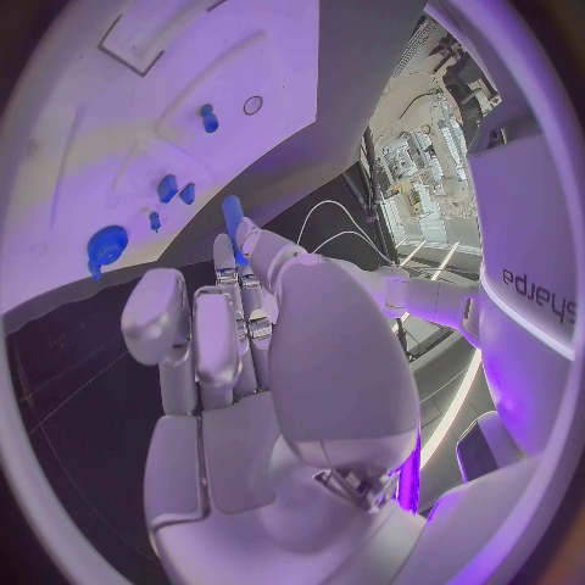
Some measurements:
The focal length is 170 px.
<question>Depth of point (316, 138) from the viewer, in mm? A rough figure will do.</question>
<answer>262</answer>
<question>How far back from the lens is point (167, 211), in mm? A rough figure will do.</question>
<answer>204</answer>
<question>Estimate how far from the lens point (252, 199) is. Report lengths in mm. A rough figure will do.</question>
<answer>382</answer>
<question>Estimate the camera's range to point (196, 244). Report lengths in mm. A rough figure will do.</question>
<answer>418</answer>
<question>Between point (143, 258) and point (260, 131), which is further from where the shot was taken?</question>
<answer>point (143, 258)</answer>
<question>Give me the depth of point (287, 134). Report lengths in mm. A rough figure will do.</question>
<answer>213</answer>
